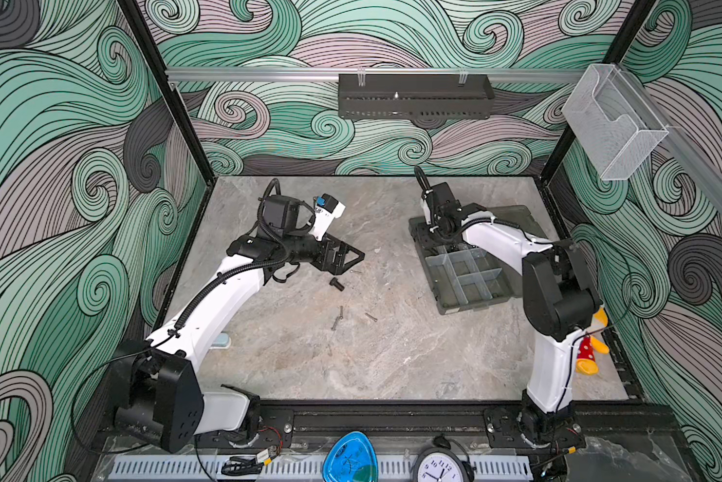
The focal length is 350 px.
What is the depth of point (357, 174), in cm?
125.6
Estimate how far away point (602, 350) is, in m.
0.80
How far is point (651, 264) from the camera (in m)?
0.84
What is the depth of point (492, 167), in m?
1.26
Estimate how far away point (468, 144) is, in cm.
118.7
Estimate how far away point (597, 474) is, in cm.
70.6
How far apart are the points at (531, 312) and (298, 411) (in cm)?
54.5
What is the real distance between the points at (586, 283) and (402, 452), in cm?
49.9
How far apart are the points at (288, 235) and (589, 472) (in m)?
0.76
